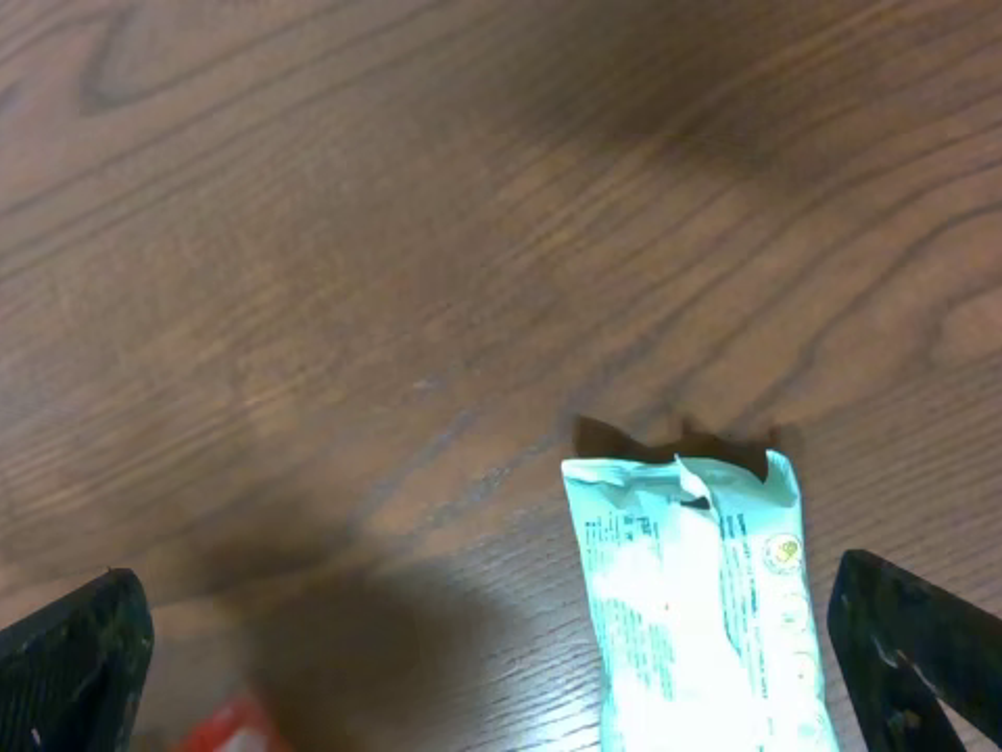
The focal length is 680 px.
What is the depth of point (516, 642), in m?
0.259
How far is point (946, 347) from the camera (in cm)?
22.4
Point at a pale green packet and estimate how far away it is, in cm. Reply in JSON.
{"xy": [692, 533], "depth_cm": 21.9}
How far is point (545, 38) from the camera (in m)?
0.263
